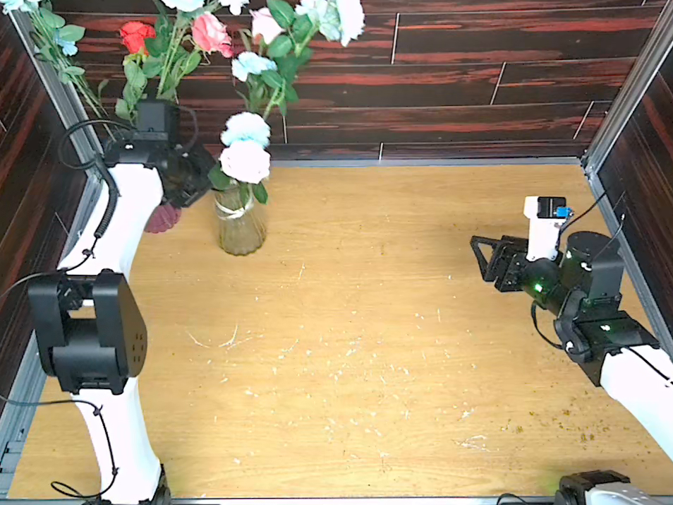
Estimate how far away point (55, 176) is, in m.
1.084
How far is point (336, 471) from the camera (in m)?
0.808
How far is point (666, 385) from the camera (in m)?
0.522
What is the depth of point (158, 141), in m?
0.726
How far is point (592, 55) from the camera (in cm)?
103.3
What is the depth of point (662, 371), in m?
0.541
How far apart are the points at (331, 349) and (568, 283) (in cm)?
44.2
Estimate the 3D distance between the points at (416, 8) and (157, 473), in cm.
85.1
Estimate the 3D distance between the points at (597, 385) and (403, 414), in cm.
35.1
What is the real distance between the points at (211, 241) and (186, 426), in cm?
36.9
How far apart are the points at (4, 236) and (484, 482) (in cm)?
90.2
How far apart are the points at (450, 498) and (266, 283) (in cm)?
48.5
